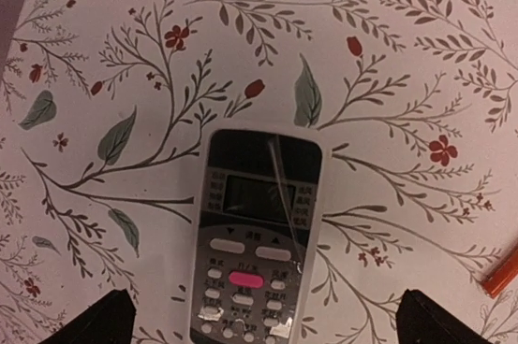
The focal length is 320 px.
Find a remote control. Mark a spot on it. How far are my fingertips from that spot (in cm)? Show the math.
Where the fingertips would meet: pixel (265, 315), depth ≈ 9.3 cm
Remote control: pixel (259, 213), depth ≈ 12.5 cm
Ahead = object depth - fingertip depth = 12.5 - 9.3 = 3.2 cm
Right of the fingertips ≈ -0.2 cm
Down from the fingertips ≈ -2.7 cm
Distance = √(ahead² + right² + down²) = √(3.2² + (-0.2)² + (-2.7)²) = 4.2 cm
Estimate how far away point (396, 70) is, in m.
0.136
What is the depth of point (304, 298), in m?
0.127
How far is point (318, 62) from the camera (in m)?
0.140
